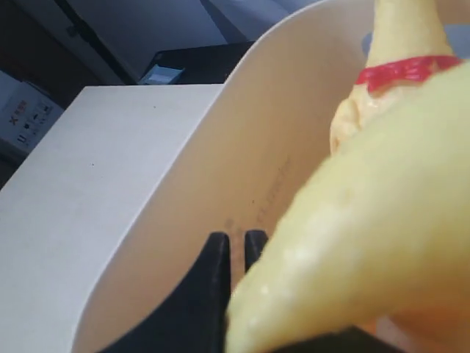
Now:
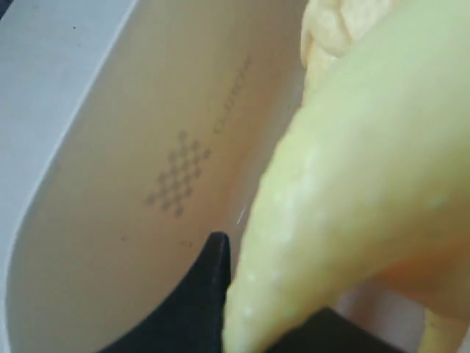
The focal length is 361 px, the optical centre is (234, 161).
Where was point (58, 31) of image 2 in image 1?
[69, 176]
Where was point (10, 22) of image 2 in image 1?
[27, 167]
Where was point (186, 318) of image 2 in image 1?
on the gripper
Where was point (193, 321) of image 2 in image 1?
on the gripper
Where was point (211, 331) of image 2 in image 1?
on the gripper
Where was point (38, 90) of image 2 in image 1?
[45, 232]
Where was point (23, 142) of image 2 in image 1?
[24, 286]
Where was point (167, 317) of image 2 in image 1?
on the gripper
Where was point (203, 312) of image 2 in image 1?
on the gripper
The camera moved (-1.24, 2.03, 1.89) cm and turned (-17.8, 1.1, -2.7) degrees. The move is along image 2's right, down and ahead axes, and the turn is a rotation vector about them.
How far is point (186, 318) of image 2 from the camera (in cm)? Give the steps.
Match in image 1: it moves with the camera, so can't triangulate
Depth: about 7.1 cm
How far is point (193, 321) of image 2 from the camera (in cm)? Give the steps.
Match in image 1: it moves with the camera, so can't triangulate
Depth: about 7.0 cm
